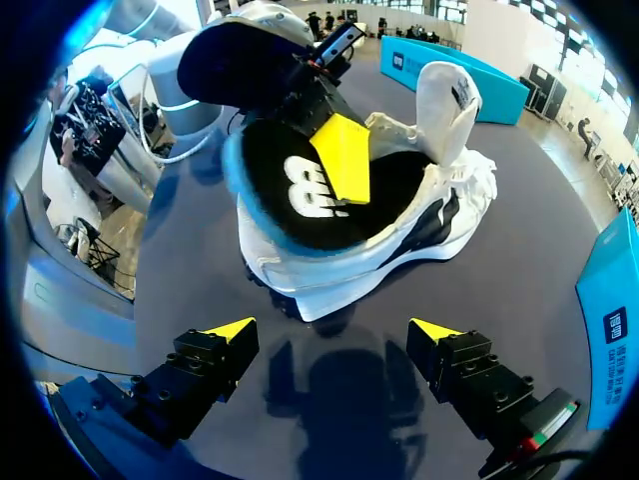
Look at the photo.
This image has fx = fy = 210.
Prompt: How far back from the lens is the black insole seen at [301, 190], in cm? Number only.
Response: 8.5

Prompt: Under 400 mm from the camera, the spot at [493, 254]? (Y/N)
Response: Y.

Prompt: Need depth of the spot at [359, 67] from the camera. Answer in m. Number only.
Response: 0.535

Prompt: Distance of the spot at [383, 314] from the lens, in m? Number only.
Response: 0.180

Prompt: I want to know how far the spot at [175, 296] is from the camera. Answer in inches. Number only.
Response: 7.7

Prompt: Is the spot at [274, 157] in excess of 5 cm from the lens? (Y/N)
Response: Y.

